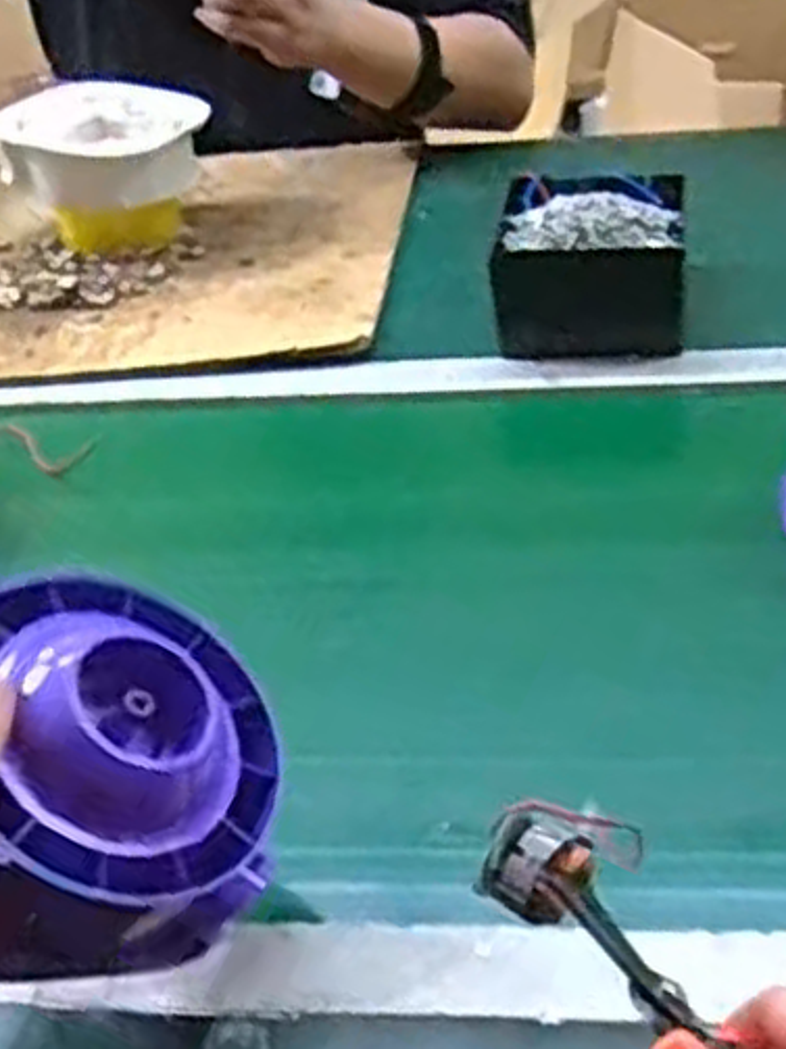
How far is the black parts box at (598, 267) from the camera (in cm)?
88.1
